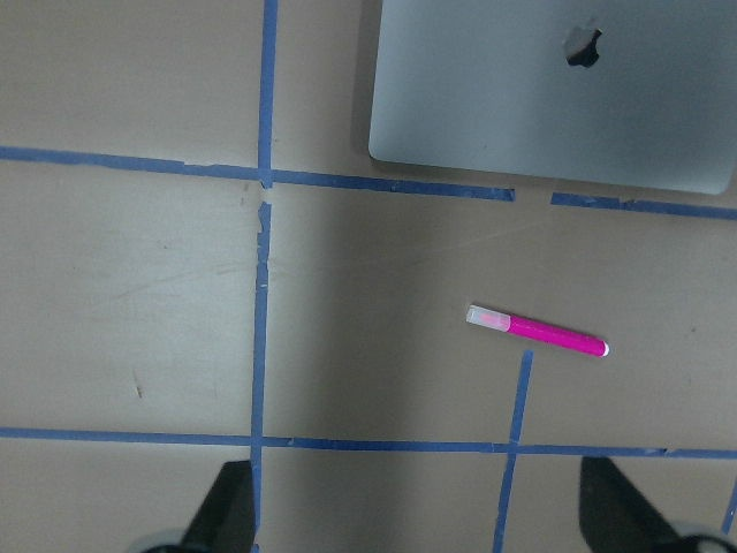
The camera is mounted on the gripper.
Seen from the camera, the spot at pixel (x=503, y=301) lies at a depth of 19 inches.
The photo places the spot at pixel (x=372, y=447) at a depth of 20 inches.
From the viewpoint of this photo, the spot at pixel (x=494, y=492) is 21 inches away.
Of the spot at pixel (x=690, y=485) and the spot at pixel (x=614, y=35), the one nearer the lens is the spot at pixel (x=614, y=35).
The depth of the spot at pixel (x=533, y=355) is 19 inches.
Straight-line distance, the spot at pixel (x=481, y=357) to the spot at pixel (x=494, y=492): 6 inches.
The distance from the camera to the spot at pixel (x=481, y=357) is 19 inches.
